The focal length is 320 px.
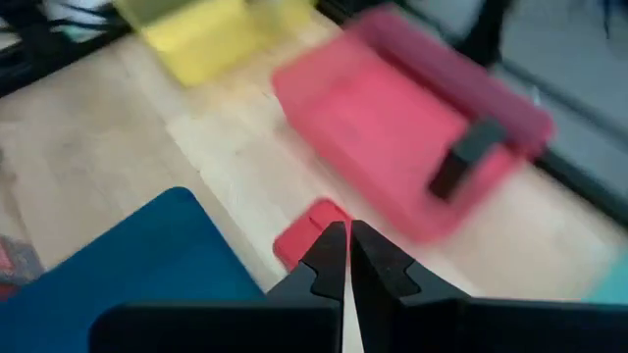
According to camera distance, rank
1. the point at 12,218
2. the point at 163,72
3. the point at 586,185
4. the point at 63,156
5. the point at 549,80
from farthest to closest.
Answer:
the point at 549,80 > the point at 163,72 > the point at 63,156 > the point at 12,218 > the point at 586,185

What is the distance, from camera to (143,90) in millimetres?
454

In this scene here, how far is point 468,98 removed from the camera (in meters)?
0.381

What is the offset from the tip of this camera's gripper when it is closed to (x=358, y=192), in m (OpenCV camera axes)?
(0.037, -0.002, 0.252)

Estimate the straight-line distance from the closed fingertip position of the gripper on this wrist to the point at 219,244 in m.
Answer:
0.264

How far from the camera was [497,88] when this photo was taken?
13.61 inches

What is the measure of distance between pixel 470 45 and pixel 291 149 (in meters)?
1.469

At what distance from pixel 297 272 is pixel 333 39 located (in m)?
0.374

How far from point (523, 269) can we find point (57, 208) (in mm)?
515

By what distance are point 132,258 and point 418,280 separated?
1.106 feet

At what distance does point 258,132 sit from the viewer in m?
0.408

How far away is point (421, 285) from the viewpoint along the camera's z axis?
63mm

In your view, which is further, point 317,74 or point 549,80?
point 549,80

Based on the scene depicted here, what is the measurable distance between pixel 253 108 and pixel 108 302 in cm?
27.5

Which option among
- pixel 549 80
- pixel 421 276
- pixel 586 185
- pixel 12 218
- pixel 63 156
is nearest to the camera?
pixel 421 276

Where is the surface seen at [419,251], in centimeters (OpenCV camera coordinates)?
(10.6, 7.6, 32.7)

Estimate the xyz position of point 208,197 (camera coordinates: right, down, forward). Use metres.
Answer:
(-0.124, 0.023, 0.368)

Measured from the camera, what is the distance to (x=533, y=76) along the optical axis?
153.8 cm

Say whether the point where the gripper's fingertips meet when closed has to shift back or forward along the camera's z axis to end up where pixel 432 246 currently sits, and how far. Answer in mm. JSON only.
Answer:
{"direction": "forward", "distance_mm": 220}

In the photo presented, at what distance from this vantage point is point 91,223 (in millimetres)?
360

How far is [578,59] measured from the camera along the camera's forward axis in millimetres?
1578

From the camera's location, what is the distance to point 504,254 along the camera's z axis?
321mm

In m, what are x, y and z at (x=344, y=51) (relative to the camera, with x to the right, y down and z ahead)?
(0.037, -0.166, 0.417)

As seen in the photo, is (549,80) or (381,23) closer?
(381,23)

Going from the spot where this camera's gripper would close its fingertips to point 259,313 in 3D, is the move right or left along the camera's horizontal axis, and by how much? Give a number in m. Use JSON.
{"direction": "left", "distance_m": 0.017}

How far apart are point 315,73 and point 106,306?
34.8 centimetres
